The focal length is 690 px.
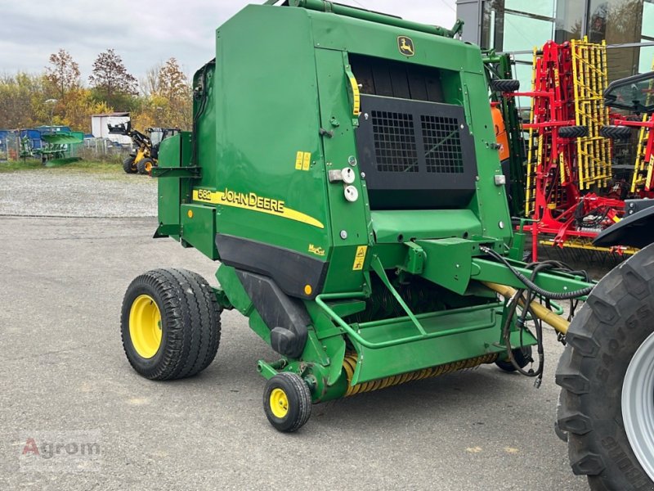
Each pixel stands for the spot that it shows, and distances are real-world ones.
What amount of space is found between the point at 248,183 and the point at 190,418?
1.45 meters

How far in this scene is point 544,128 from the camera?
27.1ft

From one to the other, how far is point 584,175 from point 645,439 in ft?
19.6

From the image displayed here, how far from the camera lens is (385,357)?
3.73 m

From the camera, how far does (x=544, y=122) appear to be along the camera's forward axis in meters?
8.33

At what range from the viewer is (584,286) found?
3299 mm

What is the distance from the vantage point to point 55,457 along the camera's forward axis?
3.35m

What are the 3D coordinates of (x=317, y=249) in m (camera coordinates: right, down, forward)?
(-0.05, 0.02, 3.86)

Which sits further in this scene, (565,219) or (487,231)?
(565,219)

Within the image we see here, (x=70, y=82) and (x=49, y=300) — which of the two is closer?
(x=49, y=300)

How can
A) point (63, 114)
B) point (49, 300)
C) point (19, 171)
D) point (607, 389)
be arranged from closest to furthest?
point (607, 389) → point (49, 300) → point (19, 171) → point (63, 114)

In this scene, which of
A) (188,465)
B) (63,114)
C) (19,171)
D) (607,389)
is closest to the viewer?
(607,389)

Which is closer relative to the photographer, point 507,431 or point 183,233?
point 507,431

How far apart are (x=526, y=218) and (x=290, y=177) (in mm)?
5430

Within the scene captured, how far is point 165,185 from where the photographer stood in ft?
17.4

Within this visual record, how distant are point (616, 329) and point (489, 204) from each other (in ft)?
6.66

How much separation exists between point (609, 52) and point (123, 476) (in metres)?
10.8

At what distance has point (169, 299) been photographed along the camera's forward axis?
4.41 metres

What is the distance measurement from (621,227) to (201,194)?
9.72 ft

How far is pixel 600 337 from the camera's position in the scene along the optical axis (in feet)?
8.55

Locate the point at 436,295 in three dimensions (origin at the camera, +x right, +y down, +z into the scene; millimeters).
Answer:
(728, 335, 4609)

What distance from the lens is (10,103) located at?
4900 cm

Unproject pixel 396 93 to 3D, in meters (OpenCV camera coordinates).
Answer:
(0.44, -0.96, 4.39)
